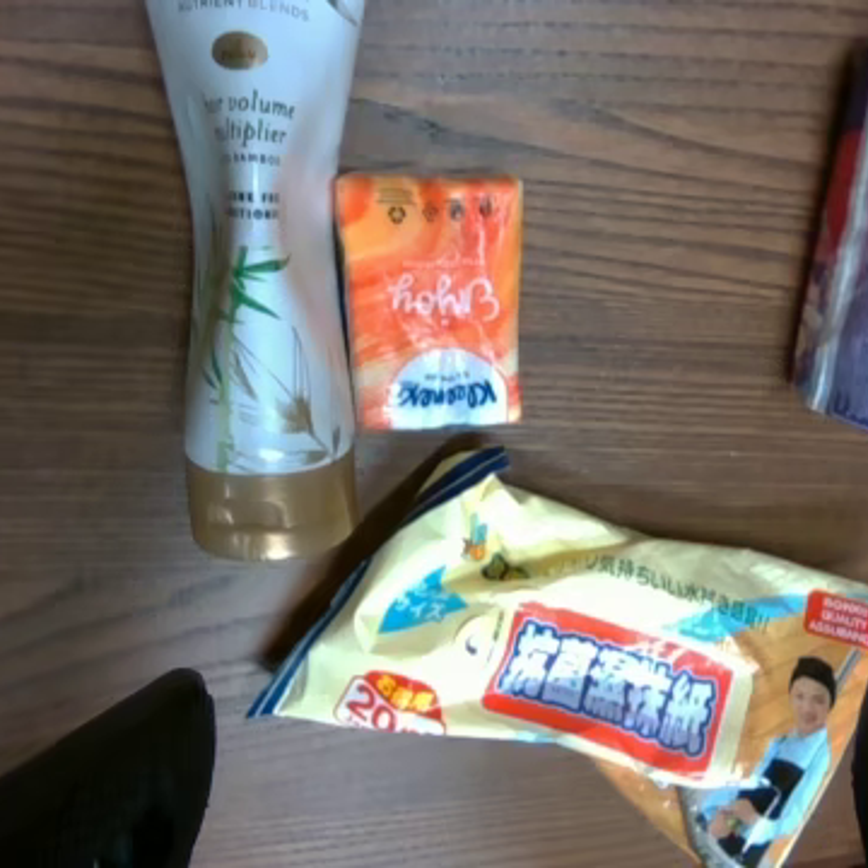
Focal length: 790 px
Prompt: Is the claw hovering to the left of the orange sachet at (430, 227)? Format: JSON
Response: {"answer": false}

Prompt: Is the Pantene tube at (254, 51) on the right-hand or left-hand side of the orange sachet at (430, 227) in this picture? Format: JSON
Response: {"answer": "left"}

Prompt: To bring the snack bag at (531, 625) to the Pantene tube at (254, 51), should the robot move it toward the left or the right side of the image? Format: JSON
Response: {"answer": "left"}

Prompt: For reaching the orange sachet at (430, 227), does the snack bag at (531, 625) go up or down in the picture? Format: JSON
Response: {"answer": "up"}

Prompt: To reach the Pantene tube at (254, 51), which is stationary, would the snack bag at (531, 625) move closer to the camera or farther from the camera? Format: JSON
Response: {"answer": "closer"}

Prompt: To place the orange sachet at (430, 227) at the Pantene tube at (254, 51), would a person move it down or up in the picture? Format: JSON
Response: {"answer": "up"}

